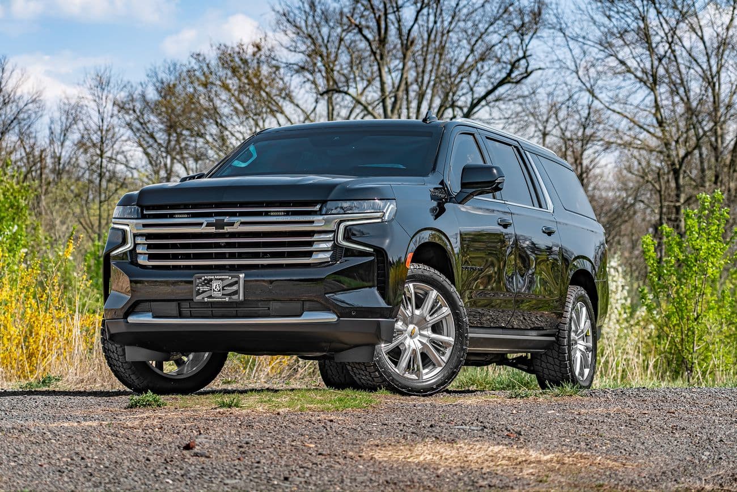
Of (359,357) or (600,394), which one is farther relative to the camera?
(600,394)

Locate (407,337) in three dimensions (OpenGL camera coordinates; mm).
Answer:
(262, -617, -6523)

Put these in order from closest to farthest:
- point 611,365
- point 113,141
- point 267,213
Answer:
point 267,213 → point 611,365 → point 113,141

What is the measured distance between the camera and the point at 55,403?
6.51 m

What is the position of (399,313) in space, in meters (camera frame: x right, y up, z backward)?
(0.21, -0.45, -6.45)

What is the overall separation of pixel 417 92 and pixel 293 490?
27289mm

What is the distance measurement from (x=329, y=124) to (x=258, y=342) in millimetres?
2376

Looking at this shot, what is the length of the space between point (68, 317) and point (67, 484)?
6.73 m

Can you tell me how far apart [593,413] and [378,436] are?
6.07ft

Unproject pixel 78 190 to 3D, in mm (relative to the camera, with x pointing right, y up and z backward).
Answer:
(-11836, 2279, -39500)

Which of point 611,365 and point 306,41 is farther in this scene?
point 306,41

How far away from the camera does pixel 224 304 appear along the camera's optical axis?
20.0 ft

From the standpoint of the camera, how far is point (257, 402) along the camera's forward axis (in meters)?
6.25

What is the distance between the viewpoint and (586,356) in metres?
9.05

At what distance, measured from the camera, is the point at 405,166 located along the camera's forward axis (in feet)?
23.3

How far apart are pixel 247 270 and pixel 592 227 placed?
482 cm

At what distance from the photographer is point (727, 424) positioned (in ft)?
19.5

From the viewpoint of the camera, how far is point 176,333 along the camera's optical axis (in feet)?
20.4

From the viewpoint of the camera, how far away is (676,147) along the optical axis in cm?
2939

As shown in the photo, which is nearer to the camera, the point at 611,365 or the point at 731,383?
the point at 731,383

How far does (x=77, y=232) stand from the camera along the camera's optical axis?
38.5 meters

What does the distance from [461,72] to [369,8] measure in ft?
11.1

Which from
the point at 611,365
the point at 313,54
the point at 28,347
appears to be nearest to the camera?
the point at 28,347
